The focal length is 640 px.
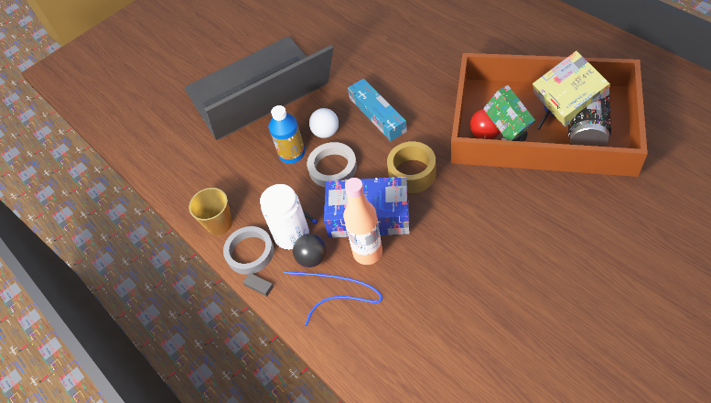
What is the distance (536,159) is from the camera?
131.2 cm

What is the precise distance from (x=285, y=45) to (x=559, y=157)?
2.466ft

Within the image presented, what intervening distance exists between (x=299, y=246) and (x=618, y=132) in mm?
724

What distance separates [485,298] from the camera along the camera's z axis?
1.19 meters

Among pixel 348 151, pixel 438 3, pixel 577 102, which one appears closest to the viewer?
pixel 577 102

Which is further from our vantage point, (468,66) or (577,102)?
(468,66)

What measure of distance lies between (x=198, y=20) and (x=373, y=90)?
1.974 ft

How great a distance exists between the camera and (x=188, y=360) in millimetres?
2042

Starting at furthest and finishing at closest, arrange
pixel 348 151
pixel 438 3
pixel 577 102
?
pixel 438 3
pixel 348 151
pixel 577 102

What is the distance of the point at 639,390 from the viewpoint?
1.06 m

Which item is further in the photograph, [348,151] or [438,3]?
[438,3]

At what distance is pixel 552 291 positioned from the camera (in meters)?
1.18

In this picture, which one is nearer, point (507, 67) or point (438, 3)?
point (507, 67)

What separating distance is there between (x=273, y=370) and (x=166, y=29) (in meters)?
1.06

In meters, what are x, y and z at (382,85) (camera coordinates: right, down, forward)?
(0.064, -0.278, 1.528)

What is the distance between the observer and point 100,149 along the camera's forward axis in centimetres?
152.2

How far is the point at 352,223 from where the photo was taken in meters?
1.14

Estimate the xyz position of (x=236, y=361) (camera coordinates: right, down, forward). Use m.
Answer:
(-0.378, 0.508, 2.020)

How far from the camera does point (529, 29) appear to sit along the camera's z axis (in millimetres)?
1575

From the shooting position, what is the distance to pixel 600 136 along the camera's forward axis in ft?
4.24

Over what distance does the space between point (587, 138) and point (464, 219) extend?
11.99 inches

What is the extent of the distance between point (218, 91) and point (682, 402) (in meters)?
1.19

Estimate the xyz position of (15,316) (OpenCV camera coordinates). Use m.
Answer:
(-1.185, 0.400, 2.212)
